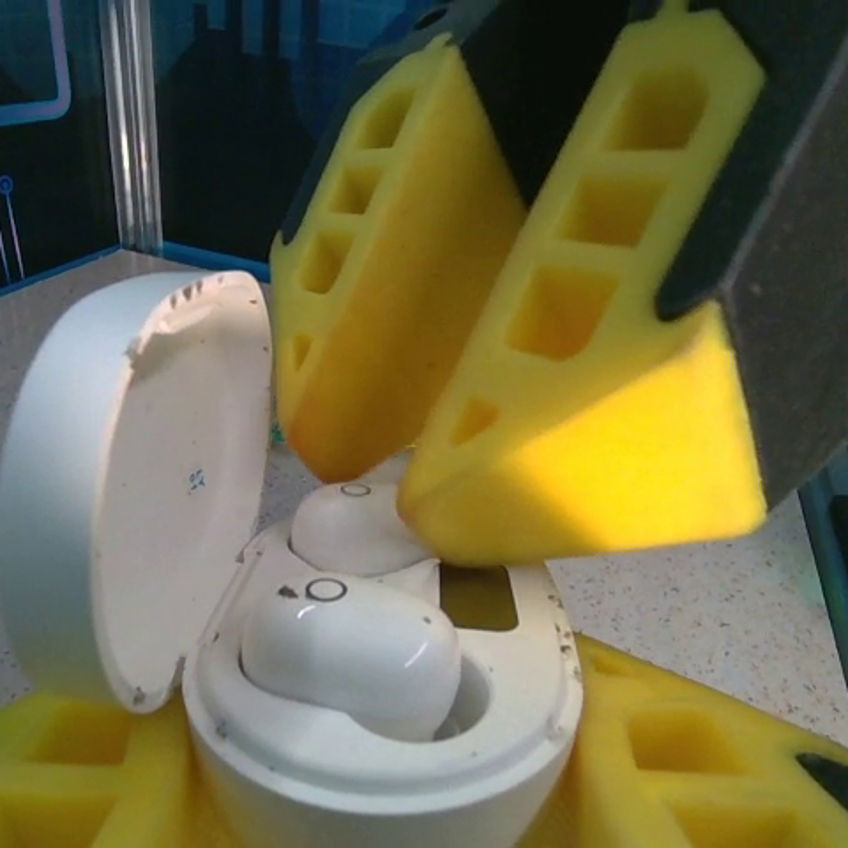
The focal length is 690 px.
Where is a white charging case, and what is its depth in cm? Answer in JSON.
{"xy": [135, 569], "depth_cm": 5.9}
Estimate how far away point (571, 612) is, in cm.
37.1
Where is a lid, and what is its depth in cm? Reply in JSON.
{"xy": [138, 433], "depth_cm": 5.9}
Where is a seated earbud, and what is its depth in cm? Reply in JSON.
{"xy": [354, 645], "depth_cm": 5.9}
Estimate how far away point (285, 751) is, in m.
0.054
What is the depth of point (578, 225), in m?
0.073
